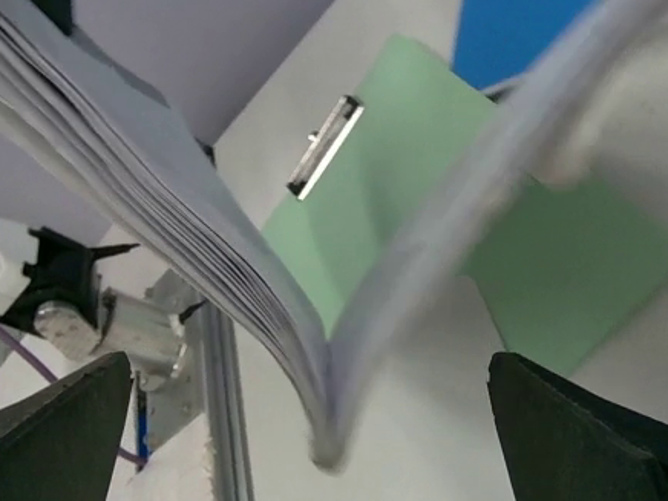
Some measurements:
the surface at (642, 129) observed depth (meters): 0.315
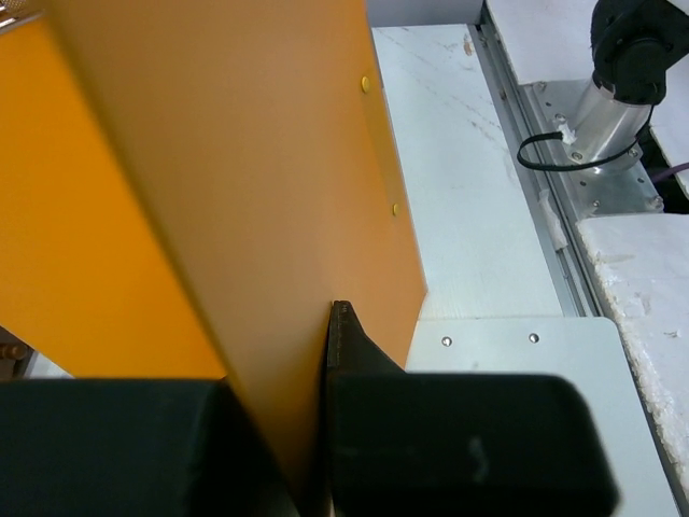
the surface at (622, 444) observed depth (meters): 0.031
